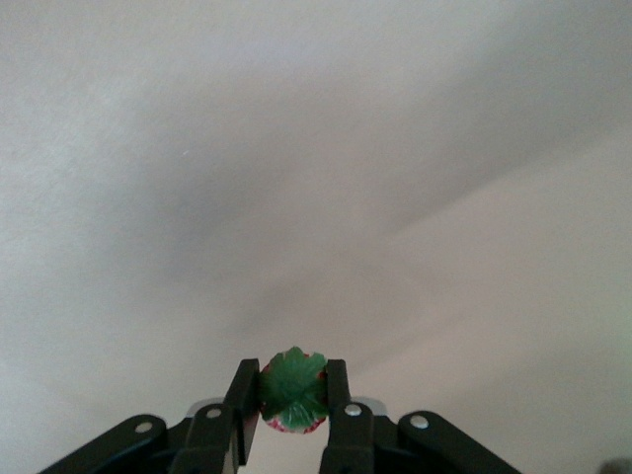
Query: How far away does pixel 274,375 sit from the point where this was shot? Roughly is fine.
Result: 15cm
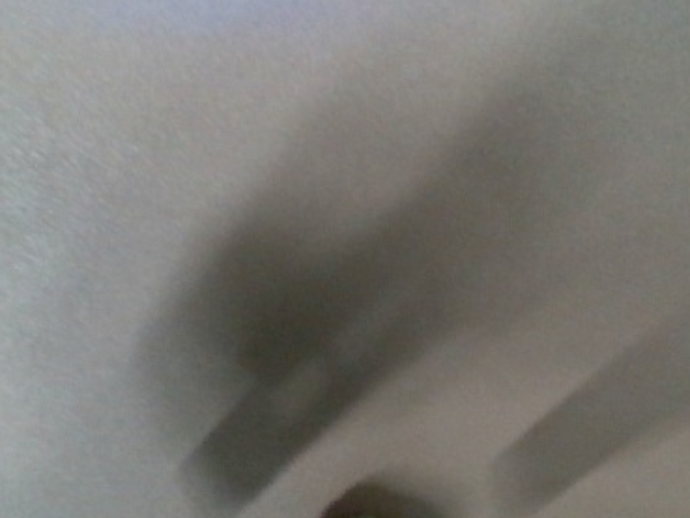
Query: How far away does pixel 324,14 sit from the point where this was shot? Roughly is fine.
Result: 13cm
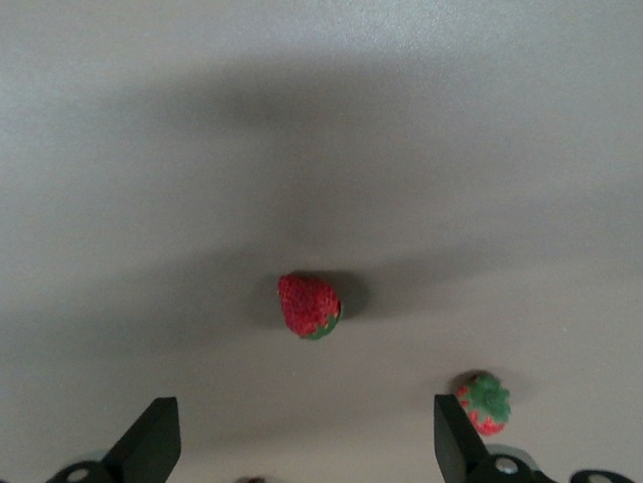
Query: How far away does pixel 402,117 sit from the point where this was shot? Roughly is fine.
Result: 21cm
